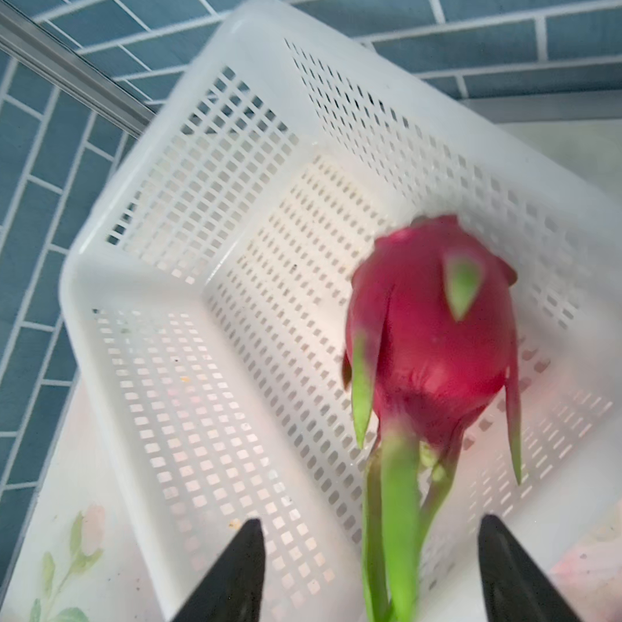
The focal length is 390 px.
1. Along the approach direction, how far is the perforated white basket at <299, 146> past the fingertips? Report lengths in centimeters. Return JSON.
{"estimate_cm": 32.7}
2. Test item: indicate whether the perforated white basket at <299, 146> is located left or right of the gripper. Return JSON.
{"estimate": "left"}
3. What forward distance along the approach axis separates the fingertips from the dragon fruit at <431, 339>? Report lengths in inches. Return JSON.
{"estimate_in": 3.5}
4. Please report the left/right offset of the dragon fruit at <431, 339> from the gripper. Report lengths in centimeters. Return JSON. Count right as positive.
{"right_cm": 3.0}
